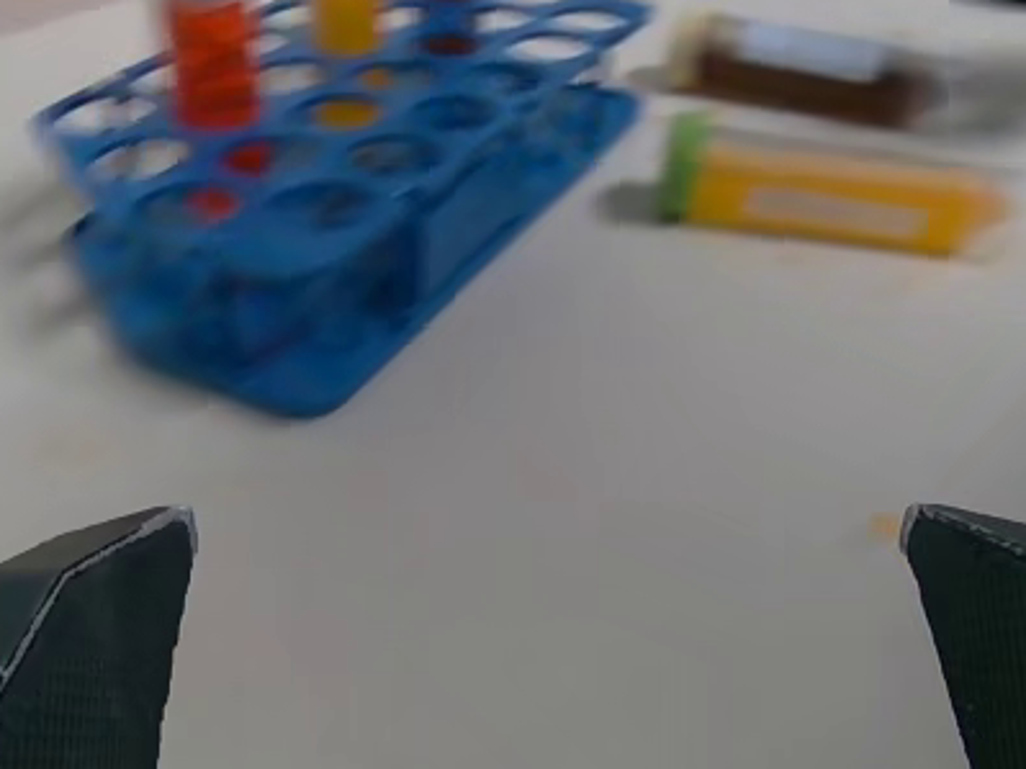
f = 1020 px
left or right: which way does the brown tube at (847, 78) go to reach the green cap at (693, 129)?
left
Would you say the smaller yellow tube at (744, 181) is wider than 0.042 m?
nope
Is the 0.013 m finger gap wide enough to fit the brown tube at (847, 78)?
nope
